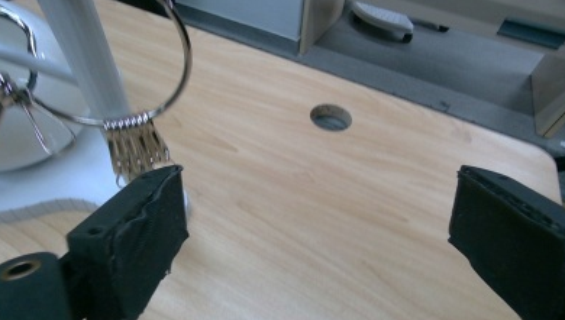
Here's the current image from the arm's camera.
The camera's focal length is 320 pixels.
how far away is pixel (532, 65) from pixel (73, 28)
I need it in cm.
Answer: 231.9 cm.
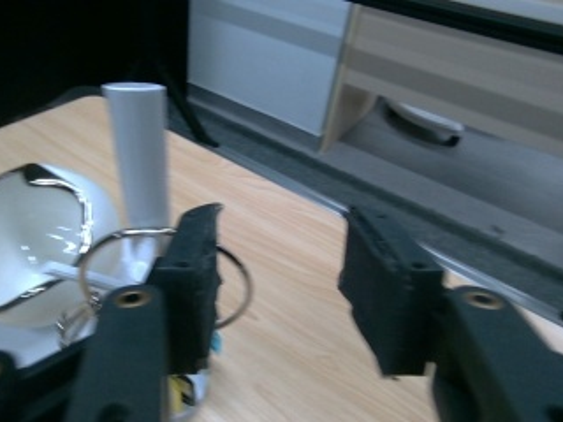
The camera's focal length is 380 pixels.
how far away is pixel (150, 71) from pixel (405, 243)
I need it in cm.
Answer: 155.4 cm.
